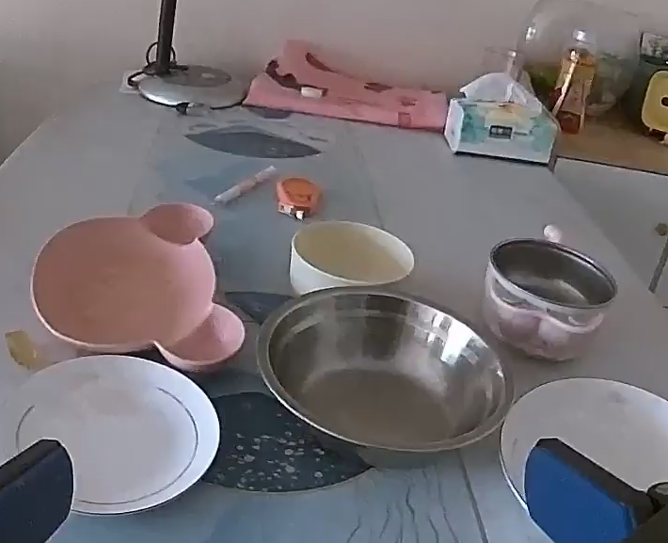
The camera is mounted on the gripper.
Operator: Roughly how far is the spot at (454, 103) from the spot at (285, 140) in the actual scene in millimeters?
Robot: 281
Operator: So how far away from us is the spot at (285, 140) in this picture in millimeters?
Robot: 1028
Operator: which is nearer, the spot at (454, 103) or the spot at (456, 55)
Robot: spot at (454, 103)
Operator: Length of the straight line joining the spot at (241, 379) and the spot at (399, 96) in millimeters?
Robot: 845
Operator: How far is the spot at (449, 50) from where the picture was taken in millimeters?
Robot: 1365
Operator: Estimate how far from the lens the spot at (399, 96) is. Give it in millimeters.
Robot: 1265
